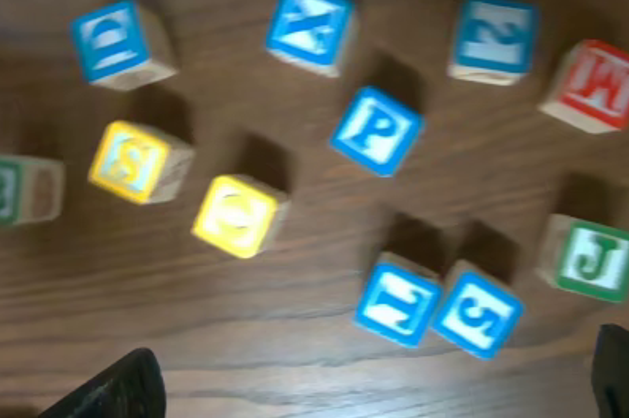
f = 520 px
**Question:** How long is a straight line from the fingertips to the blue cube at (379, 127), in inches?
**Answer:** around 5.6 in

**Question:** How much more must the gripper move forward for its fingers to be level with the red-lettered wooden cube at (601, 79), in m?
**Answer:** around 0.143 m

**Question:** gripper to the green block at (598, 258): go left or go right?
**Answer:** right

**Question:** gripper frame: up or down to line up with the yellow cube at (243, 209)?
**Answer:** down

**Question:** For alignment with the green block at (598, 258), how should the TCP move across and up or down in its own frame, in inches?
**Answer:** right: 3.9 in and down: 1.7 in

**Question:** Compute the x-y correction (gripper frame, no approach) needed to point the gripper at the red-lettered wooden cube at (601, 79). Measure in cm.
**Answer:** right: 9.9 cm and up: 2.6 cm

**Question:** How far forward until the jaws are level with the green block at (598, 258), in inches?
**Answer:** around 4.5 in

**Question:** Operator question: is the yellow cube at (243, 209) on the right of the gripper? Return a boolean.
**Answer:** false

